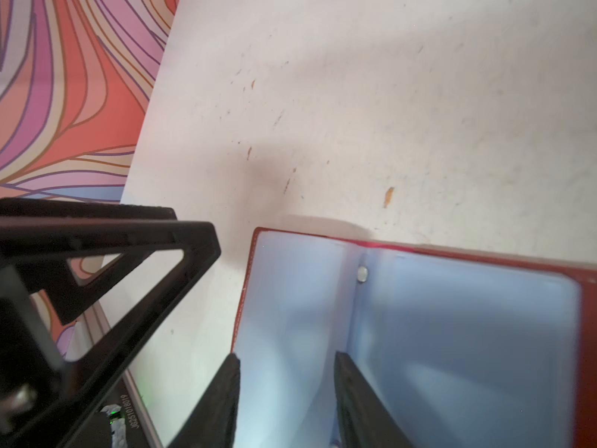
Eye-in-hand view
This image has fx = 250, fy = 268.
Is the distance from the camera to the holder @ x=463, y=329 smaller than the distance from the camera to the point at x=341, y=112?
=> yes
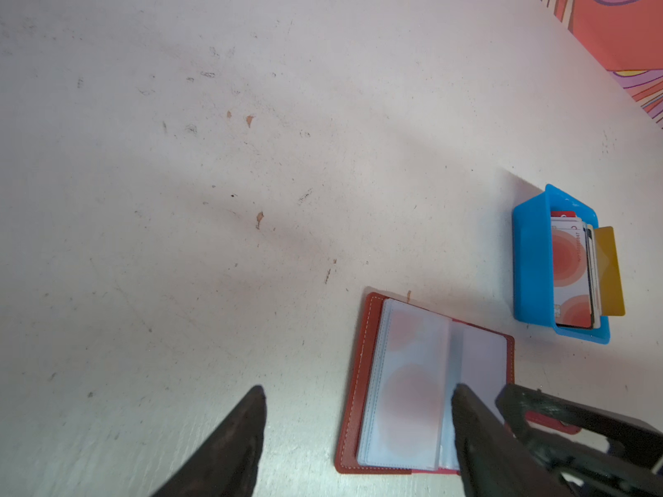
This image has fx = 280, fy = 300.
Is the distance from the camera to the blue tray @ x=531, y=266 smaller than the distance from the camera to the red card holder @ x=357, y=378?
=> no
